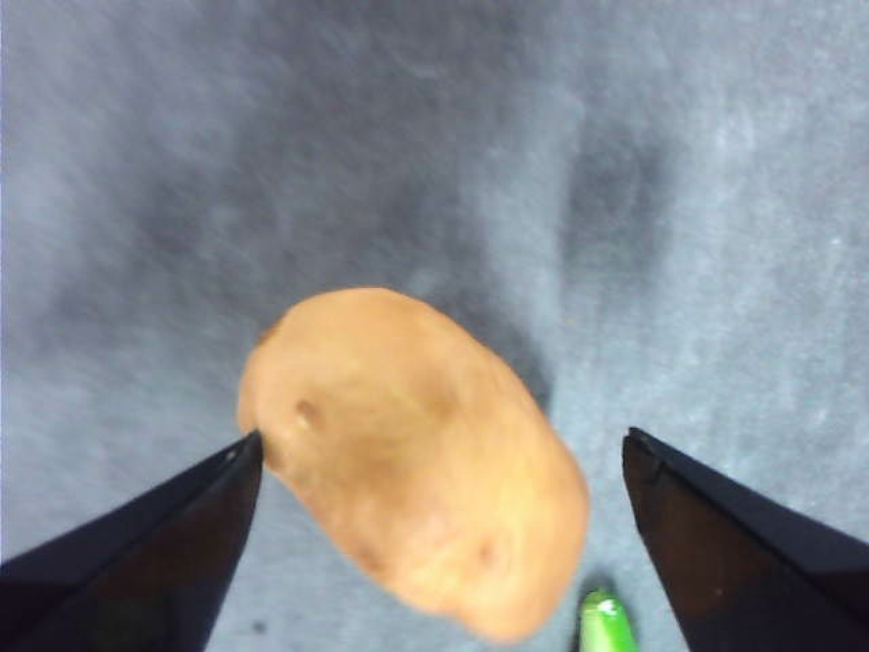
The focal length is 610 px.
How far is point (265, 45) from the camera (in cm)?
16.2
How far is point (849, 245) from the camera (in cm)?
21.8
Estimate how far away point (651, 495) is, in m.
0.118
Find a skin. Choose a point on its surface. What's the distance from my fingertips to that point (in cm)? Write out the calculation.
Where the fingertips would meet: at (444, 451), depth ≈ 13.3 cm
Skin: at (414, 462), depth ≈ 12.5 cm
Forward = object depth - fingertip depth = 12.5 - 13.3 = -0.8 cm
Right of the fingertips ≈ -0.6 cm
Down from the fingertips ≈ 0.1 cm
Distance = √(forward² + right² + down²) = √((-0.8)² + (-0.6)² + 0.1²) = 1.0 cm
